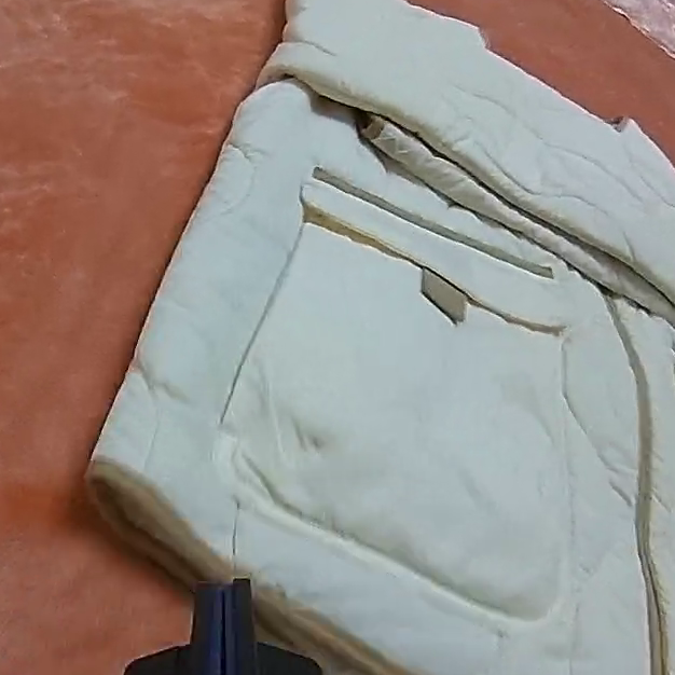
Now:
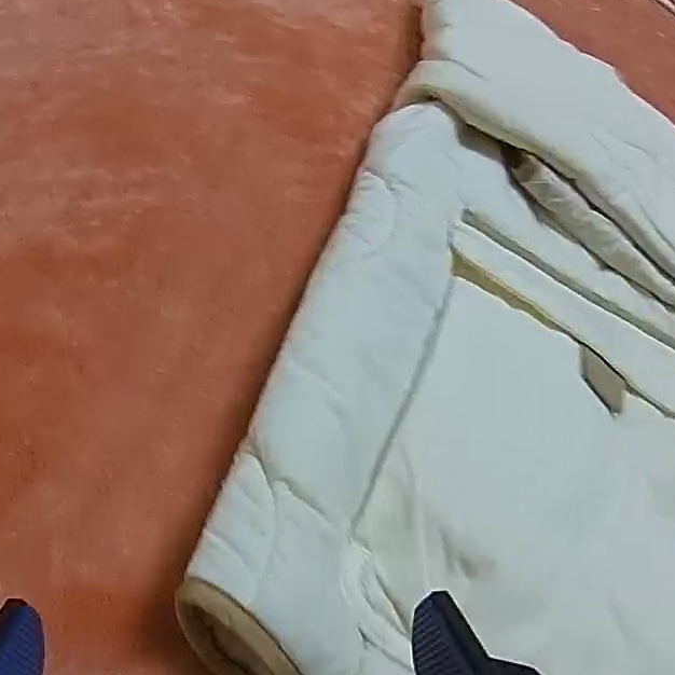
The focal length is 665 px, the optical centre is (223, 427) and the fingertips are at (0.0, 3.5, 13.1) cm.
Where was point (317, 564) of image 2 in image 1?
[193, 446]
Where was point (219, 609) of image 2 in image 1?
[117, 482]
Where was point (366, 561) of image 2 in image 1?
[233, 444]
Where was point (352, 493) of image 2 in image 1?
[218, 394]
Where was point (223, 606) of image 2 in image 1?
[120, 480]
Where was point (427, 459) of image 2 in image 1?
[278, 365]
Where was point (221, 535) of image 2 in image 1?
[115, 427]
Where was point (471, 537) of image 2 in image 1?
[319, 422]
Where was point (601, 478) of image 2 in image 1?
[444, 374]
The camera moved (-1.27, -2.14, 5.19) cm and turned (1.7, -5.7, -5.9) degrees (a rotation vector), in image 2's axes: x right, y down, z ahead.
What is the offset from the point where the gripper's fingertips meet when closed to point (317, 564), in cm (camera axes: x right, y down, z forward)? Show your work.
In image 1: (193, 446)
Lens distortion: small
With the camera's turn undone = (193, 446) rotated by (-1.7, 5.7, 5.9) degrees = (256, 466)
Disparity in y = 466 - 564 = -98 px
Pixels from centre = 466 - 427 = 39 px
Depth = (focal length * move down - pixels from centre * move ahead) / disparity = (665 * (-2.14) - 39 * 5.19) / (-98) = (-1423.1 - 202.41) / (-98) = -1625.51 / (-98) = 16.6 cm
Right of the camera = (x - centre x) * depth / focal length = (317 - 223) * 16.6 / 665 = 2.3 cm
Down from the camera = (y - centre y) * depth / focal length = (564 - 427) * 16.6 / 665 = 3.4 cm
Offset = (right, down, depth) - fingertips = (2.3, 3.4, 16.6) - (0.0, 3.5, 13.1) = (2.3, -0.1, 3.5) cm
Between the fingers? no
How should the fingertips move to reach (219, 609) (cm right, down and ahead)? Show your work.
In image 1: (117, 482)
Lens distortion: small
With the camera's turn undone = (117, 482) rotated by (-1.7, 5.7, 5.9) degrees = (178, 493)
Disparity in y = 493 - 609 = -116 px
Pixels from centre = 493 - 427 = 66 px
Depth = (focal length * move down - pixels from centre * move ahead) / disparity = (665 * (-2.14) - 66 * 5.19) / (-116) = (-1423.1 - 342.54) / (-116) = -1765.64 / (-116) = 15.2 cm
Right of the camera = (x - centre x) * depth / focal length = (219 - 223) * 15.2 / 665 = -0.1 cm
Down from the camera = (y - centre y) * depth / focal length = (609 - 427) * 15.2 / 665 = 4.2 cm
Offset = (right, down, depth) - fingertips = (-0.1, 4.2, 15.2) - (0.0, 3.5, 13.1) = (-0.1, 0.7, 2.1) cm
Between the fingers? no
